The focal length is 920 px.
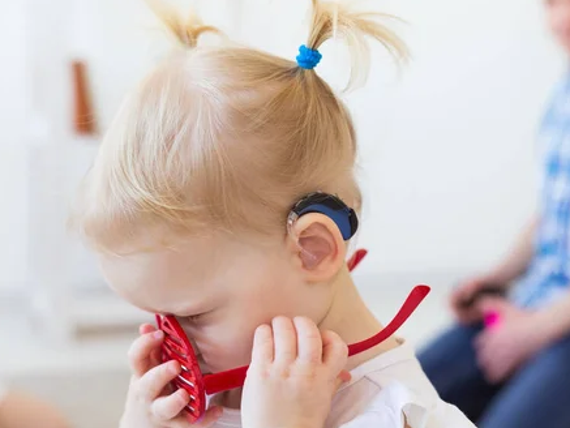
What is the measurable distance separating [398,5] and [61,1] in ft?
3.56

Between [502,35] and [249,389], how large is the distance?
2595 mm

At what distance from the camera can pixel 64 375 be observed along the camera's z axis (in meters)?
2.16

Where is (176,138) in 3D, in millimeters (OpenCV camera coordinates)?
(-73, -51, 625)

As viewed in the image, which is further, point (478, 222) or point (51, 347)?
point (478, 222)

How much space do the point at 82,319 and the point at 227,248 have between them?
199cm

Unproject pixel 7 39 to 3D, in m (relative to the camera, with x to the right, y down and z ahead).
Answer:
(-0.79, -0.50, 2.64)

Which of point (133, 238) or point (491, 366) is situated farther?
point (491, 366)

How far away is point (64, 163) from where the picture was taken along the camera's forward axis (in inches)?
93.6

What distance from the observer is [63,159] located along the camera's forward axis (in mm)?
2363

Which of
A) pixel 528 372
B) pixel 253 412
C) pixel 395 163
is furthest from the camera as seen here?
pixel 395 163

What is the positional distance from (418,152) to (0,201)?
1316 millimetres

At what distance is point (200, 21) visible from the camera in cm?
75

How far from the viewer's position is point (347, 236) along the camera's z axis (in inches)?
25.6

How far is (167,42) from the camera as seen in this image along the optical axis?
2.56ft

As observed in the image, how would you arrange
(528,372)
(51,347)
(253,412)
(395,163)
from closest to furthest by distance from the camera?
1. (253,412)
2. (528,372)
3. (51,347)
4. (395,163)

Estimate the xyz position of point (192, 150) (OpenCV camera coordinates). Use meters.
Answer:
(-0.06, -0.04, 0.62)

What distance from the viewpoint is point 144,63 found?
8.40 feet

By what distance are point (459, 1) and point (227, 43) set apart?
240 centimetres

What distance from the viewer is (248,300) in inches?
25.2

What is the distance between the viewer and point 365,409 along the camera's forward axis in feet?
2.17

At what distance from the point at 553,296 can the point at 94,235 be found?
1.12 metres

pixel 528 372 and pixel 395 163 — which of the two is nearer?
pixel 528 372
